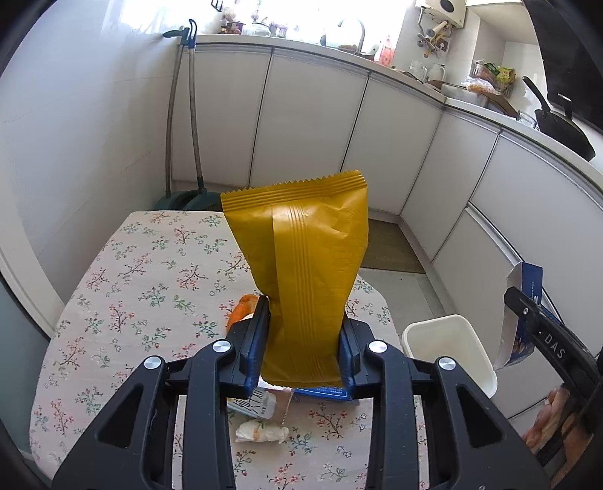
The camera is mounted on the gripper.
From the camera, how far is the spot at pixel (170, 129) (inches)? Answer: 26.2
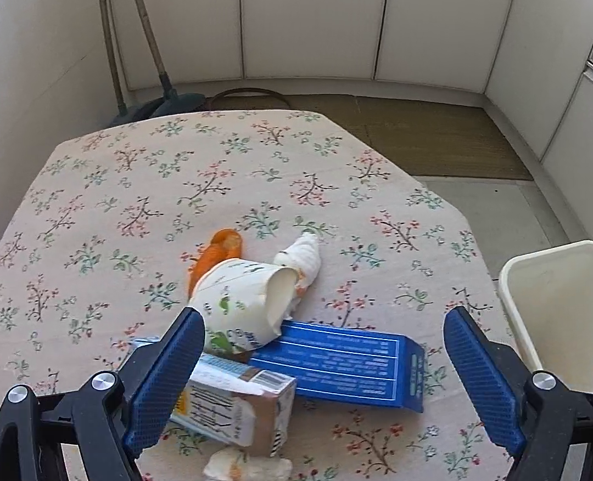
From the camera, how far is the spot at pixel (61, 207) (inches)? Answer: 14.4
